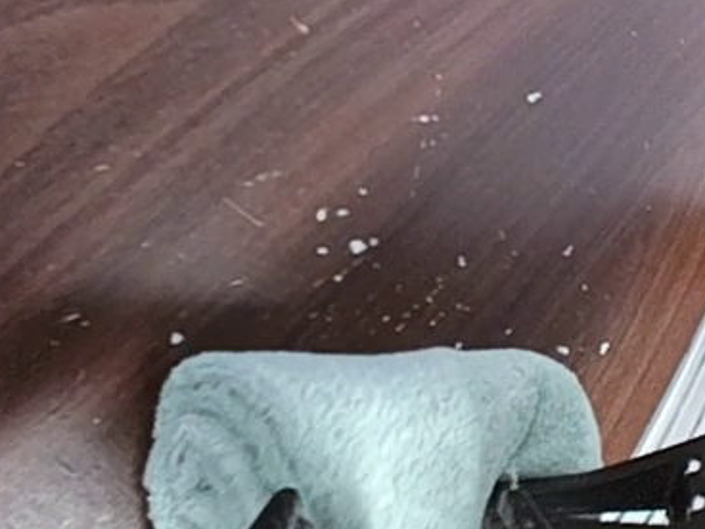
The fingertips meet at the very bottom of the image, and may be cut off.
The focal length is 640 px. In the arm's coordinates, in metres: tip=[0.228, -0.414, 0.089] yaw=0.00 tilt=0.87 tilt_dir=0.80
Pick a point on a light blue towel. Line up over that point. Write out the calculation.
Light blue towel: pixel (397, 445)
Where the gripper would land: (282, 467)
Gap right in the image ≈ 0.020 m
Gap up in the image ≈ 0.005 m
Image right, in the arm's axes = (cos(yaw), sin(yaw)) = (cos(0.00), sin(0.00)) = (1.000, 0.000)
Image up, in the arm's axes = (-sin(yaw), cos(yaw)) = (0.000, 1.000)
Move = gap right * image right + gap up * image up = 0.020 * (1.000, 0.000) + 0.005 * (0.000, 1.000) = (0.020, 0.005) m
Goal = tip + move = (0.228, -0.414) + (0.020, 0.005) = (0.248, -0.409) m
Distance to move = sqrt(0.020^2 + 0.005^2) = 0.021 m
Lined up already (within 0.02 m)? 0.021 >= 0.02, so no
